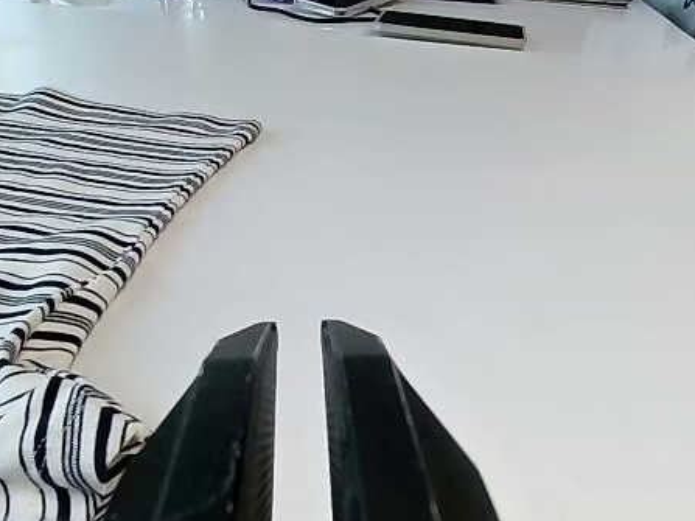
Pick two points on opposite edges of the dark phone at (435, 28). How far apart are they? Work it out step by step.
True size ~ 15.7 cm
Edge pixels: (376, 22), (525, 39)
Size in pixels = sqrt((525 - 376)**2 + (39 - 22)**2) = 150 px
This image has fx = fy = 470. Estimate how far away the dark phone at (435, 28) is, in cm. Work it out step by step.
Depth = focal length * true size / size in pixels = 470 * 15.7 / 150 = 49.2 cm
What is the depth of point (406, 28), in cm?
51.3
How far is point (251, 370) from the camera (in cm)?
7.7
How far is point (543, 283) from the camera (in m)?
0.219
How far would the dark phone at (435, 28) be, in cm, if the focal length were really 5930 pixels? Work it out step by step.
Depth = focal length * true size / size in pixels = 5930 * 15.7 / 150 = 620.7 cm
